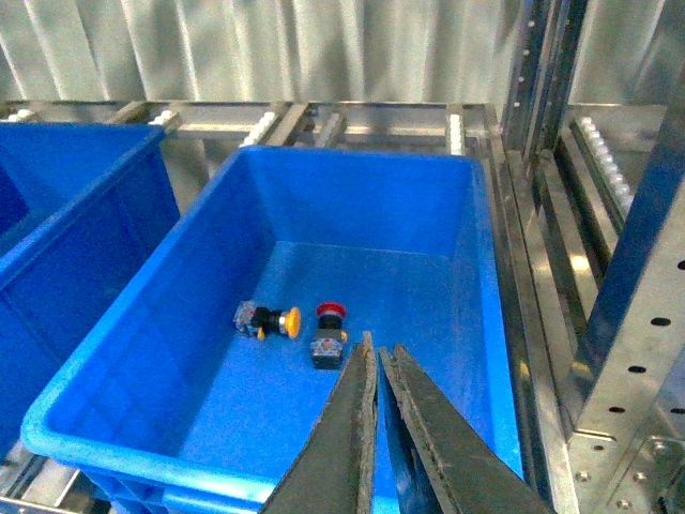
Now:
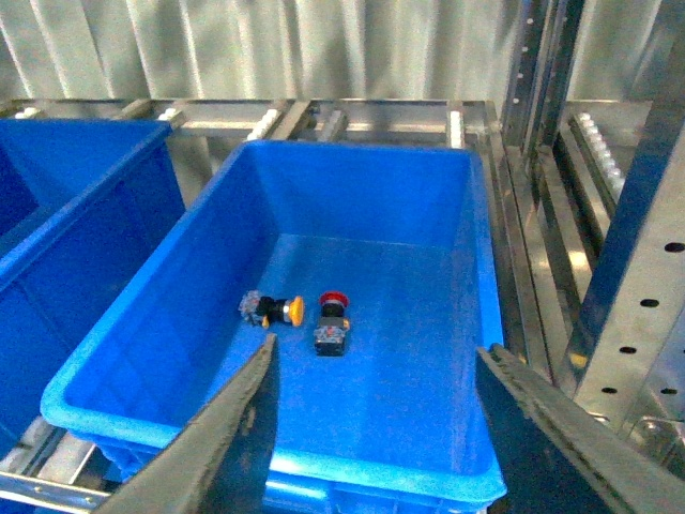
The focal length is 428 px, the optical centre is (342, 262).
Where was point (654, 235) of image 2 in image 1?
[667, 251]
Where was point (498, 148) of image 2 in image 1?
[498, 152]
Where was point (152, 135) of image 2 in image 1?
[146, 139]
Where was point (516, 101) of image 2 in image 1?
[517, 104]
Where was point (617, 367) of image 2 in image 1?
[625, 386]
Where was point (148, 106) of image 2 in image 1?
[143, 108]
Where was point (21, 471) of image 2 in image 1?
[6, 491]
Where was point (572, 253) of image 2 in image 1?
[573, 257]
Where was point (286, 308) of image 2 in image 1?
[282, 320]
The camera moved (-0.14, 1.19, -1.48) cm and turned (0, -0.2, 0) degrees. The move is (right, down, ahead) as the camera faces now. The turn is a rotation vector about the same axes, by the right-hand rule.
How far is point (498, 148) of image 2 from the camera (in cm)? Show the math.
In image 1: (498, 152)
Lens distortion: small
Corrected for the turn = (498, 152) rotated by (0, 0.2, 0) degrees = (500, 152)
Parallax in y = 152 − 148 = 4 px, too small to triangulate
Estimated depth ≈ 92.3 cm
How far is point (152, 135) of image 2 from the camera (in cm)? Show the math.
In image 1: (146, 139)
Lens distortion: small
Corrected for the turn = (146, 139) rotated by (0, 0.2, 0) degrees = (148, 139)
Parallax in x = 148 − 152 = -4 px, too small to triangulate
Estimated depth ≈ 65.2 cm
